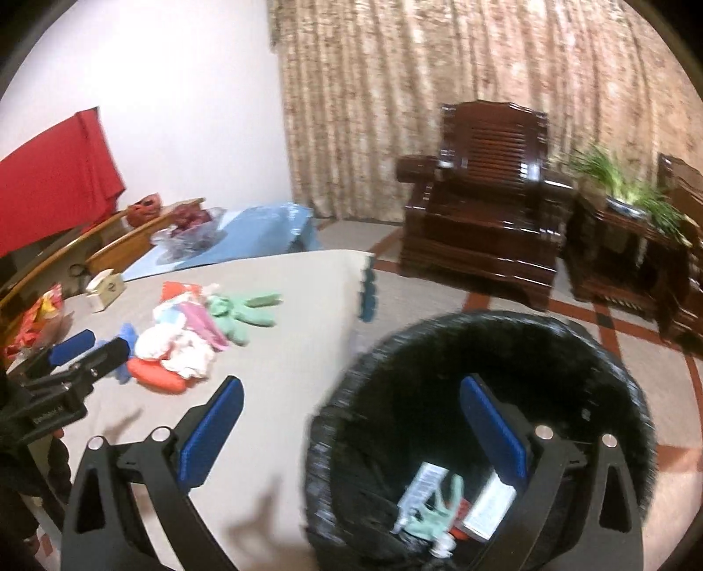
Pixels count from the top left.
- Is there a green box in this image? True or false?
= false
- Estimate the camera's range to the white box seen at x=490, y=512. Measure in m. Just the number. (Use "absent" if it's out of view.)
= 0.20
- Say the depth of the dark wooden armchair seen at x=483, y=211. Measure in m. Just the number. (Use "absent" if it's out of view.)
= 1.22
